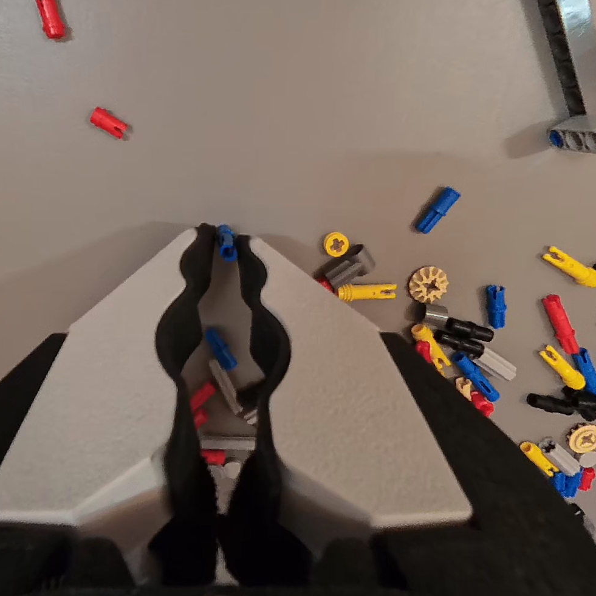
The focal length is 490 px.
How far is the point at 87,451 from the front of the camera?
69 mm

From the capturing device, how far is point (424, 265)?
173mm

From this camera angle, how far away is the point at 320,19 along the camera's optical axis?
0.455ft

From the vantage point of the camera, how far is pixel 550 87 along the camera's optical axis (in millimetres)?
158

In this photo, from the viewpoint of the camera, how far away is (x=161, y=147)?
0.143 metres

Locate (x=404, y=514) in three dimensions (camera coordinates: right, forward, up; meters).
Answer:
(0.013, 0.067, -0.028)

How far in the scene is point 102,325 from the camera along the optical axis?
9.2 centimetres

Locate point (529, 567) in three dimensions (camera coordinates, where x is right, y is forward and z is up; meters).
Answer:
(0.027, 0.064, -0.032)

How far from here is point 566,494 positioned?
0.218m

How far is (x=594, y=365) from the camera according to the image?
0.200 metres

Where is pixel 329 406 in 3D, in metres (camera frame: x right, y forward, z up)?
(0.004, 0.082, -0.018)

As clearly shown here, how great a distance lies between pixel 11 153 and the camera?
135 mm
